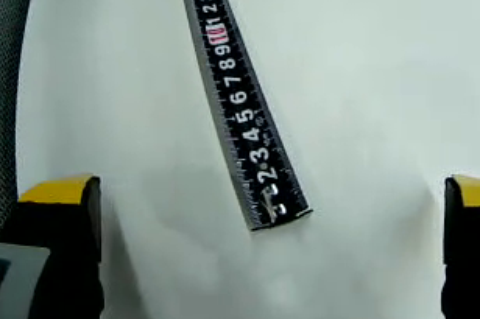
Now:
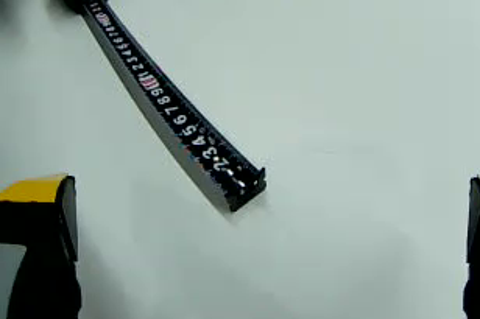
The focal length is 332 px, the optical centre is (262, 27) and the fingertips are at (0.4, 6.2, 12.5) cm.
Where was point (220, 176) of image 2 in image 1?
[260, 191]
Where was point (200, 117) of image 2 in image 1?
[262, 102]
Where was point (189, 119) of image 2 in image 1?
[249, 99]
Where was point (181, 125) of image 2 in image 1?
[237, 106]
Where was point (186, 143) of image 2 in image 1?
[234, 135]
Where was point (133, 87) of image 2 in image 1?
[197, 35]
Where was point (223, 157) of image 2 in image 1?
[273, 168]
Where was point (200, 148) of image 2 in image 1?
[250, 145]
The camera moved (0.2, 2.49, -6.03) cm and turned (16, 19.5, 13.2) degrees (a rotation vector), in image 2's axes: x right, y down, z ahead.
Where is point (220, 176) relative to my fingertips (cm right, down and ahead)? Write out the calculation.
Match in image 1: (260, 191)
Lens distortion: significant, but it mostly cancels in the depth
Without the rotation = (260, 191) rotated by (-16, -19.5, -13.2) degrees = (191, 351)
Shift in y = 351 − 176 = 175 px
Pixels from centre = 351 − 27 = 324 px
Depth = (focal length × move down − pixels from centre × move ahead) ÷ shift = (332 × 2.49 − 324 × (-6.03)) ÷ 175 = (826.68 − (-1953.72)) ÷ 175 = 2780.4 ÷ 175 = 15.9 cm
Right of the camera ≈ -2.2 cm
Down from the camera ≈ 7.7 cm
From the fingertips = (right, down, depth) − fingertips = (-2.2, 7.7, 15.9) − (0.4, 6.2, 12.5) = (-2.6, 1.5, 3.4) cm
Is that point where the fingertips would close? no
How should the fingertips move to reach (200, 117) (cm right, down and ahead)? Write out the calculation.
Match in image 1: (262, 102)
Lens distortion: small
Without the rotation = (262, 102) rotated by (-16, -19.5, -13.2) degrees = (171, 228)
Shift in y = 228 − 117 = 111 px
Pixels from centre = 228 − 27 = 201 px
Depth = (focal length × move down − pixels from centre × move ahead) ÷ shift = (332 × 2.49 − 201 × (-6.03)) ÷ 111 = (826.68 − (-1212.03)) ÷ 111 = 2038.71 ÷ 111 = 18.4 cm
Right of the camera ≈ -3.6 cm
Down from the camera ≈ 5.2 cm
From the fingertips = (right, down, depth) − fingertips = (-3.6, 5.2, 18.4) − (0.4, 6.2, 12.5) = (-4.0, -1.0, 5.9) cm
Is that point where the fingertips would close? no
